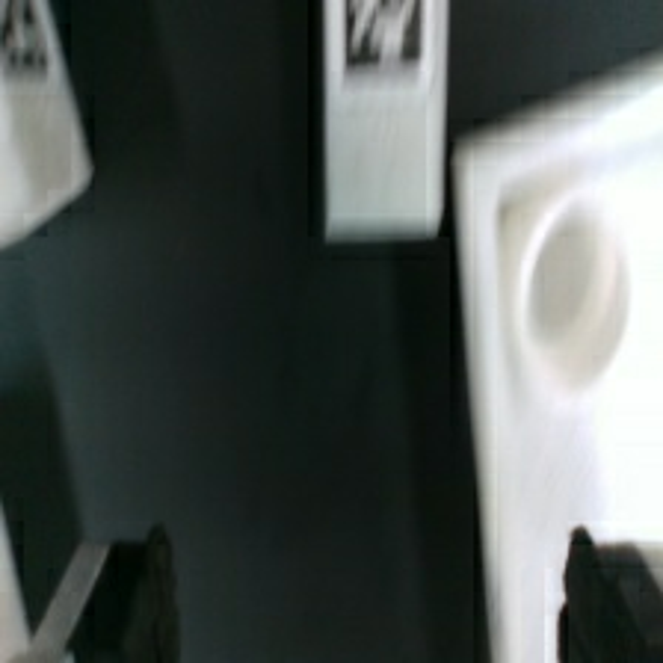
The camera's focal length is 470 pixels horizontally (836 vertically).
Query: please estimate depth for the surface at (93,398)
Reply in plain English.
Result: Roughly 177 millimetres from the viewpoint.
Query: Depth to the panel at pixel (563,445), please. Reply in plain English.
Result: Depth: 159 millimetres.
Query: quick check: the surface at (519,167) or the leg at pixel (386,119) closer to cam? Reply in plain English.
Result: The leg at pixel (386,119), I think.
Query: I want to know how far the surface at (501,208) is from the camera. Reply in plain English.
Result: Roughly 149 millimetres from the viewpoint.
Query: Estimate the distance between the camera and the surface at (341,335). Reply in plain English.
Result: Maybe 163 millimetres.
